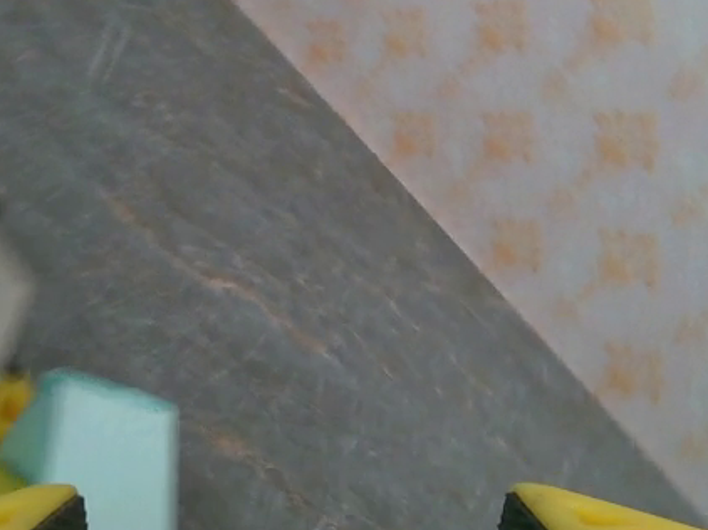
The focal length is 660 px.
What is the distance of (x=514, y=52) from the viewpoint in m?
0.573

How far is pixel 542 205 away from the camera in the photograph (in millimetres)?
580

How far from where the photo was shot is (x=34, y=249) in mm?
344

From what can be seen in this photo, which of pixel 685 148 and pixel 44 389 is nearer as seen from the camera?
pixel 44 389

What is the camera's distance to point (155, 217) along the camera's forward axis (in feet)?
1.362

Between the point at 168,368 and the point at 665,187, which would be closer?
the point at 168,368

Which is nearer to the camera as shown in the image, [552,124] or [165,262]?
[165,262]

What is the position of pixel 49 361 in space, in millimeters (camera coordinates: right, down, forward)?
(-148, 47, 306)

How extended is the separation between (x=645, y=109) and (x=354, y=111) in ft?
0.883

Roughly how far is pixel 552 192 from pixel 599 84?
92 mm

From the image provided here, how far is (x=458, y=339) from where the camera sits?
0.518 meters

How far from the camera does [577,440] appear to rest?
516mm

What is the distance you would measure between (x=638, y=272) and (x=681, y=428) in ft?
0.425

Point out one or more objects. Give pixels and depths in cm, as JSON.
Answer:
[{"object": "raised mint box wall", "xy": [109, 525], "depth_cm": 17.3}]

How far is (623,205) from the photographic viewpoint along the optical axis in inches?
21.40

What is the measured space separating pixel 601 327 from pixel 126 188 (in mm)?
400

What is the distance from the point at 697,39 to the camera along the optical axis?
0.497 meters

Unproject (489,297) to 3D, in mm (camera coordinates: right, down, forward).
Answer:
(117, 29, 587)
